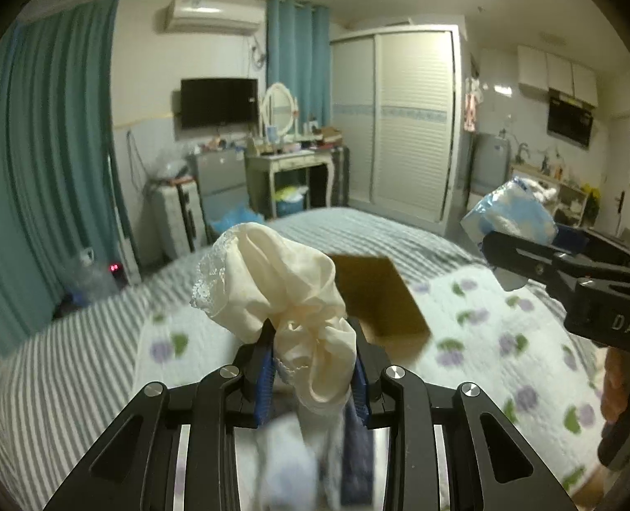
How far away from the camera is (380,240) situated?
629mm

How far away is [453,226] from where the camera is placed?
2.41 meters

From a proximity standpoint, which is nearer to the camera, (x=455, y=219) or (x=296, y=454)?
(x=296, y=454)

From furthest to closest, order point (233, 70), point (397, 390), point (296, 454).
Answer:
point (233, 70) → point (296, 454) → point (397, 390)

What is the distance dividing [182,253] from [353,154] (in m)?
2.00

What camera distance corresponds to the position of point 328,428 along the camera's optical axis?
0.25 meters

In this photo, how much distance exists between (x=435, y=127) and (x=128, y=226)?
2671 mm

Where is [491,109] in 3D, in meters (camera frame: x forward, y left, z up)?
(2.326, -2.324, 1.934)

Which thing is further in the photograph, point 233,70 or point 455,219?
point 455,219

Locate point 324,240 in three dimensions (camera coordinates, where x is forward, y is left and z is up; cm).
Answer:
(63.8, -2.3, 3.8)

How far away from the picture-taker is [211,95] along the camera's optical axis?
1610 mm

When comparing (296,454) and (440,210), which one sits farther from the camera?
(440,210)

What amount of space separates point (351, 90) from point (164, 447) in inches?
114.46

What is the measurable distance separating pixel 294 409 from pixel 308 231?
0.48m

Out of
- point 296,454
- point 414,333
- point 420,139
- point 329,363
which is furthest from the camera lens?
point 420,139

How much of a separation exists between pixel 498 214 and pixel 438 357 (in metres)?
0.31

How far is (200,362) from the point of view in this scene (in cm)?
31.3

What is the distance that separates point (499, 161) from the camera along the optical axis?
7.766 feet

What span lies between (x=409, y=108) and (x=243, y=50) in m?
1.60

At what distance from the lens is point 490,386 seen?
0.871ft

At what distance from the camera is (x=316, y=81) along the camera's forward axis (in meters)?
2.26

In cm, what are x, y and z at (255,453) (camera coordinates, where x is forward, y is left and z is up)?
(22.2, 6.8, -22.8)

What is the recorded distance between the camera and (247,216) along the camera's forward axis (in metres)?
1.57
